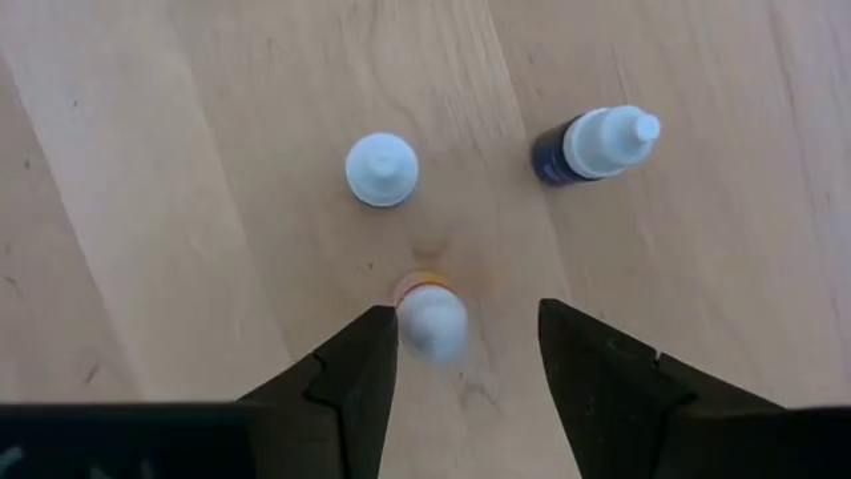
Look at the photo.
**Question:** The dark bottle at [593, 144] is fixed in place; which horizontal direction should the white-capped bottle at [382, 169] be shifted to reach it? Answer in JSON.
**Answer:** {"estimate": "right"}

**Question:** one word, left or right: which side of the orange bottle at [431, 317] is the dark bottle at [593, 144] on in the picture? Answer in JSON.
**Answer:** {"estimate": "right"}

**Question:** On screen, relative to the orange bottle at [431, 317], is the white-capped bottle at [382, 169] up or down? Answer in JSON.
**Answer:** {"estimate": "up"}

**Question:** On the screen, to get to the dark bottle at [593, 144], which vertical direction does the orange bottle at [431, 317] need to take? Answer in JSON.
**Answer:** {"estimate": "up"}

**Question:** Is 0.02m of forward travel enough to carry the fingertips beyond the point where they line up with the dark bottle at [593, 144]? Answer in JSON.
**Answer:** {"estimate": true}

